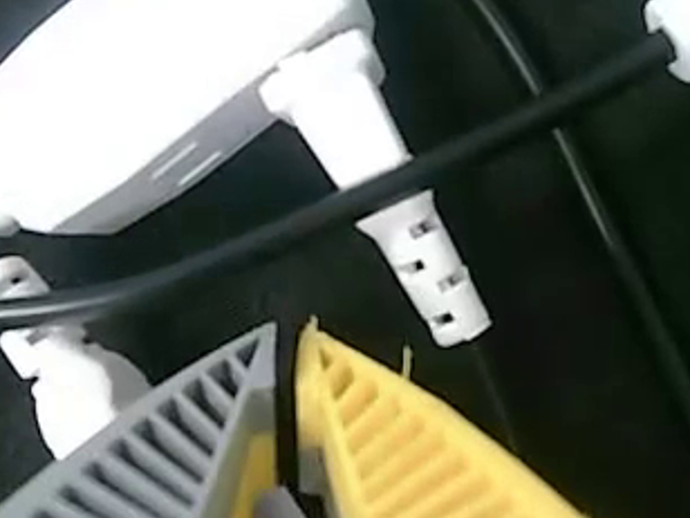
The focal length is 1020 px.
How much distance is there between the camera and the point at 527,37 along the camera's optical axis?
134 millimetres

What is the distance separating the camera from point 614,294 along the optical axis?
0.131 meters

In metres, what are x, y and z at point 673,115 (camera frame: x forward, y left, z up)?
(0.131, -0.042, 0.019)

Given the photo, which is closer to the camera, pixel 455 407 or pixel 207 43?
pixel 207 43

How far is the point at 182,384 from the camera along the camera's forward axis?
111 mm

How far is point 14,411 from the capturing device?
0.144 metres

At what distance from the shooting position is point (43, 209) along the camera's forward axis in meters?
0.117

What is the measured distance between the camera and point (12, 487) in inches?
5.66

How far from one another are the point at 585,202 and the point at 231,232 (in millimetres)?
47

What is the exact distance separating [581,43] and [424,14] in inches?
0.83

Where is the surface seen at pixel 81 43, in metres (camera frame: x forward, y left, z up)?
(0.115, 0.030, 0.025)

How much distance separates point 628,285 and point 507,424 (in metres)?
0.023

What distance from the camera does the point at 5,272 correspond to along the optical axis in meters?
0.132

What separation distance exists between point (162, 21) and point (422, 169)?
0.111 feet

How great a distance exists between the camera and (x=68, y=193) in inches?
4.56

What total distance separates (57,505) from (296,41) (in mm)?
54

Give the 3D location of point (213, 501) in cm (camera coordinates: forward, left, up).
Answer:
(9.9, 1.3, -2.3)

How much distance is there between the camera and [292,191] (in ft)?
0.453

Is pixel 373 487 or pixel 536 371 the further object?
pixel 536 371

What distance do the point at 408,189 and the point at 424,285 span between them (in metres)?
0.014
